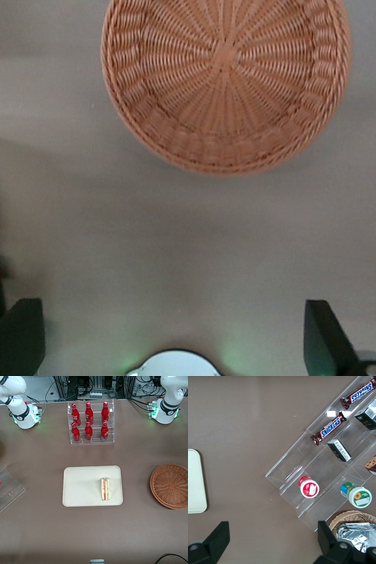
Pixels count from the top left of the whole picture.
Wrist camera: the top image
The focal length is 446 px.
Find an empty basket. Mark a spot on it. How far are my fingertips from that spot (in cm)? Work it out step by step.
Where the fingertips would meet: at (177, 306), depth ≈ 16.3 cm
Empty basket: at (226, 45), depth ≈ 56.1 cm
Ahead = object depth − fingertip depth = 56.1 − 16.3 = 39.8 cm
Right of the fingertips ≈ 3.2 cm
Down from the fingertips ≈ -20.2 cm
Straight-line distance = √(ahead² + right² + down²) = √(39.8² + 3.2² + (-20.2)²) = 44.7 cm
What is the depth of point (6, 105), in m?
0.625
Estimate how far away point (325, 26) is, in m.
0.514
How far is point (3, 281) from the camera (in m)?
0.734
